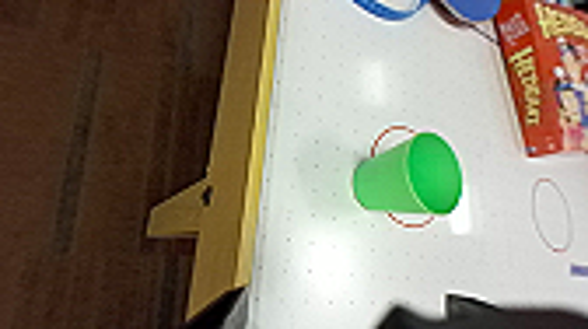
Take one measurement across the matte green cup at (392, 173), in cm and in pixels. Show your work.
True size ≈ 10.5 cm
Edges: (355, 173), (460, 173)
Apparent size = 460 - 355 = 105 px
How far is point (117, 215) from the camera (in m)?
0.897
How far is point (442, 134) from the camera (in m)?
0.453
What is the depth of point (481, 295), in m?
0.419
